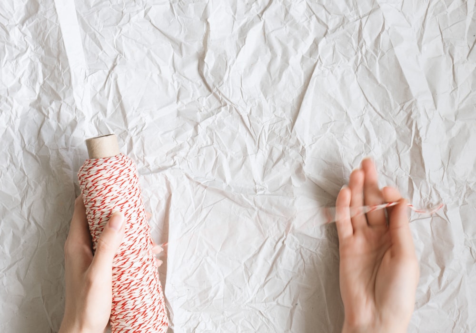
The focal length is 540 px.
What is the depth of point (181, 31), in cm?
61.2
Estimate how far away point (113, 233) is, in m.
0.540
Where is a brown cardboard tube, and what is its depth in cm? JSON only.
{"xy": [103, 146], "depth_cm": 55.5}
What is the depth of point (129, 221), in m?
0.559
